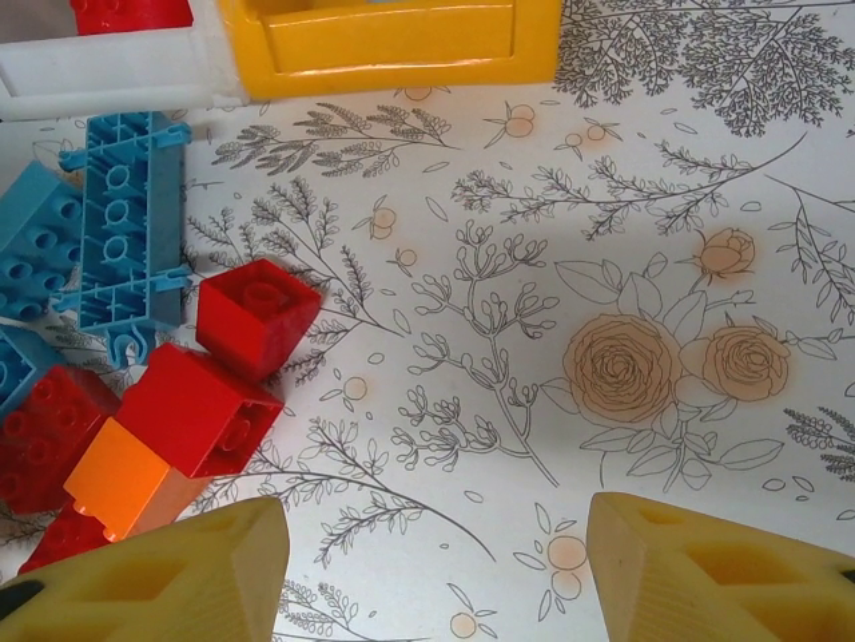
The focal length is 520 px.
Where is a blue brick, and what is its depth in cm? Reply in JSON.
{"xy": [40, 207], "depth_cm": 20.7}
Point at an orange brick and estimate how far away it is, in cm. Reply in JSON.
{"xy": [120, 484], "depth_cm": 17.4}
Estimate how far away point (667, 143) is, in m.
0.20
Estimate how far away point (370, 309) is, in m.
0.21
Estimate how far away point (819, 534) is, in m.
0.16
